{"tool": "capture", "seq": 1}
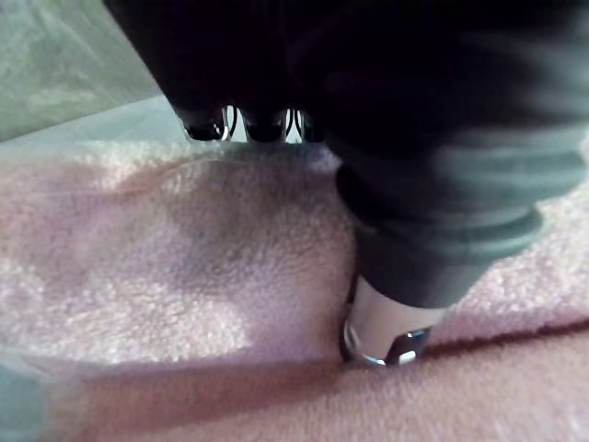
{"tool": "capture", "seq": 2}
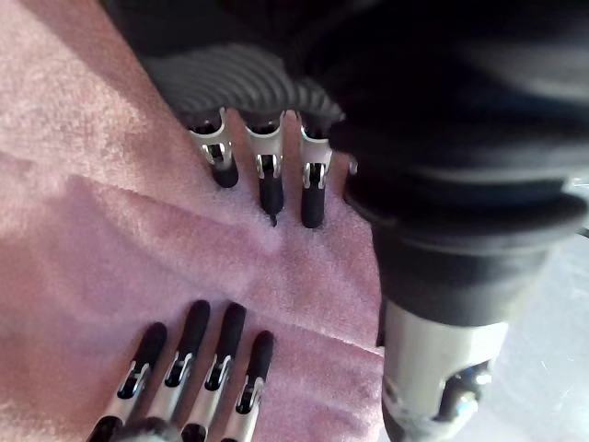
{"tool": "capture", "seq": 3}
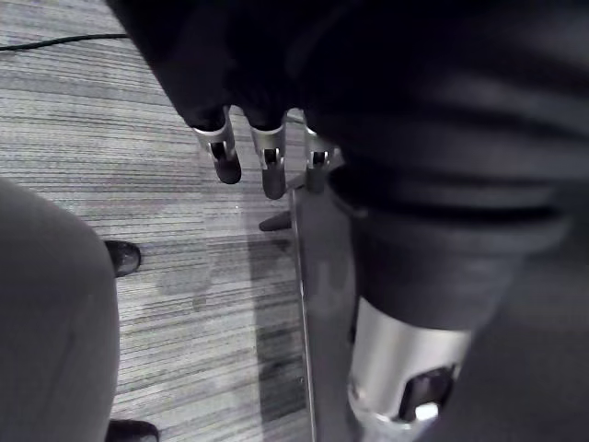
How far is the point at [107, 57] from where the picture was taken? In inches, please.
19.0 inches.
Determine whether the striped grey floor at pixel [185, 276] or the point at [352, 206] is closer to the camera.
The point at [352, 206].
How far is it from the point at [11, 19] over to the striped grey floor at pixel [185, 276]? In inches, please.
19.6 inches.
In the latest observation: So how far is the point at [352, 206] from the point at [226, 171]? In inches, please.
3.9 inches.
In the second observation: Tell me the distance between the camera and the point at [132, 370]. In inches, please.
5.9 inches.
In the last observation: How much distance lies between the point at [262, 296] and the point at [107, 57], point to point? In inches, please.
20.4 inches.
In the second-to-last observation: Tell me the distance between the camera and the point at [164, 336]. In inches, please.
6.3 inches.
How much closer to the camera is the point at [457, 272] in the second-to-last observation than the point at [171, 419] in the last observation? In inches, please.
17.7 inches.
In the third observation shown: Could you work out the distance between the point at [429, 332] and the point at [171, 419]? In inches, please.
23.5 inches.
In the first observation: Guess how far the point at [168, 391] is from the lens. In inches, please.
4.4 inches.
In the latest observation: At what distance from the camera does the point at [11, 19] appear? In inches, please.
16.8 inches.
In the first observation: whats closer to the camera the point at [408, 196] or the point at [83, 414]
The point at [408, 196].
